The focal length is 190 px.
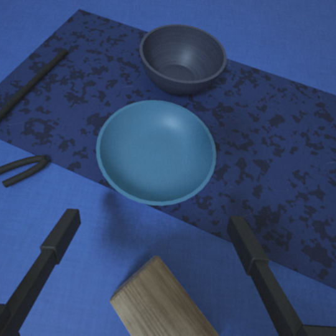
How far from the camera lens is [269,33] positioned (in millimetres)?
313

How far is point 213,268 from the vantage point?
162 millimetres

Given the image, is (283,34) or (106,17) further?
(283,34)

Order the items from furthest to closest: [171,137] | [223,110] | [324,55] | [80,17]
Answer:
1. [324,55]
2. [80,17]
3. [223,110]
4. [171,137]

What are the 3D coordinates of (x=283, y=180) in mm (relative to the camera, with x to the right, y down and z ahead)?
(111, 12, 205)

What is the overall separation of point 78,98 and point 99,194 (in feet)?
0.377

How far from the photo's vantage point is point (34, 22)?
0.821 ft

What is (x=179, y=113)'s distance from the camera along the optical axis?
0.196 metres

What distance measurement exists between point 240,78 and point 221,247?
0.677ft

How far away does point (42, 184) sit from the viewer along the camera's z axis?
164mm

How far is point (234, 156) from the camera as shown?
0.683ft

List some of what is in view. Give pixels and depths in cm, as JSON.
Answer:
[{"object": "bowl", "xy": [156, 152], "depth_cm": 19.0}, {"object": "block", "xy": [158, 304], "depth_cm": 11.8}]

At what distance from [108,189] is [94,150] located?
4.3 centimetres

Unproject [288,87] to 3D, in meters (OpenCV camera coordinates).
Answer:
(0.150, -0.102, 0.265)

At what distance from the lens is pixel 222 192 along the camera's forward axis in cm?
18.9

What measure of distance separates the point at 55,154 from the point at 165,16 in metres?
0.269

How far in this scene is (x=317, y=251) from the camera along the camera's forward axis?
0.181 metres
